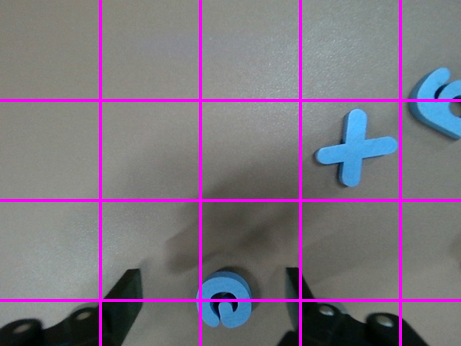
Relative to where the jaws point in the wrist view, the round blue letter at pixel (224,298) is 1 cm down.
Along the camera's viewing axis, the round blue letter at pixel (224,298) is 16 cm out.
